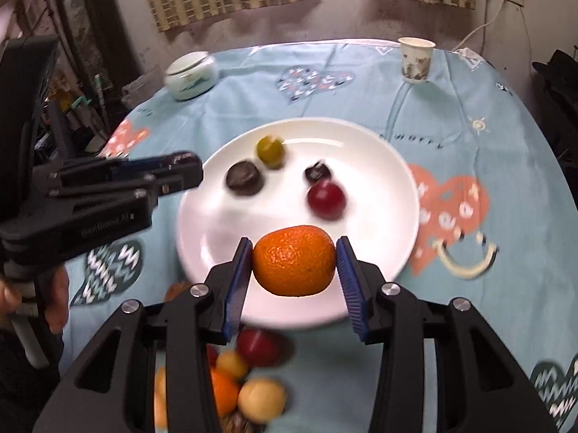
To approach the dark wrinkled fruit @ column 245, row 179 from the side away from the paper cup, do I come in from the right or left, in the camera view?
Left.
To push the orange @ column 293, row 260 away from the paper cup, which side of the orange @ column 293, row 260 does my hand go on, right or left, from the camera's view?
Right.
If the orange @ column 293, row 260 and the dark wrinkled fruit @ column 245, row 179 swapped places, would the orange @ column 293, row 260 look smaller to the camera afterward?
Yes.
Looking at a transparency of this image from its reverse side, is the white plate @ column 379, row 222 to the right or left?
Left.
